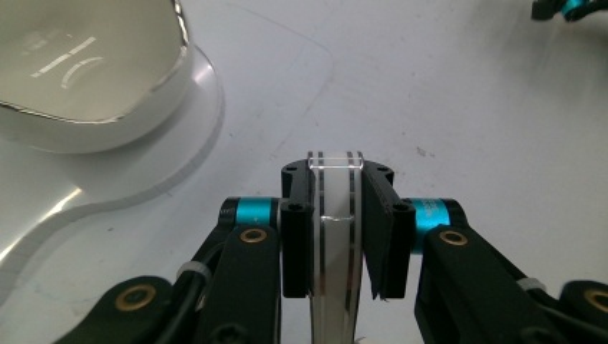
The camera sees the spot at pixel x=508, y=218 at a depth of 24.0 centimeters.
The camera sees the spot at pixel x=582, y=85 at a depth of 30.6 centimeters.
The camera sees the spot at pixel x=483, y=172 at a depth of 25.5 centimeters.
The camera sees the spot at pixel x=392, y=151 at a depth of 25.6 centimeters.
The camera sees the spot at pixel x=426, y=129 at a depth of 26.8 centimeters.
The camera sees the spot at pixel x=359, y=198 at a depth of 8.5 centimeters.
